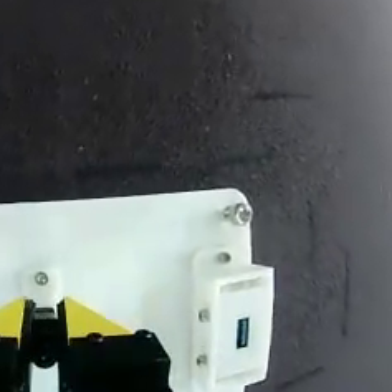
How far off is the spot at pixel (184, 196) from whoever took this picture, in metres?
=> 0.147 metres
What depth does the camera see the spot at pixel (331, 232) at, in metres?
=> 0.192 metres
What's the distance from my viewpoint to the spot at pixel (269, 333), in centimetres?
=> 13.7 centimetres
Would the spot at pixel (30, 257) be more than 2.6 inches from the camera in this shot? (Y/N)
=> Y
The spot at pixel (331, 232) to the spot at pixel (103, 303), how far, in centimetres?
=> 13.2 centimetres
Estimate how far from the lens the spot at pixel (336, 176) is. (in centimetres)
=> 19.7 centimetres
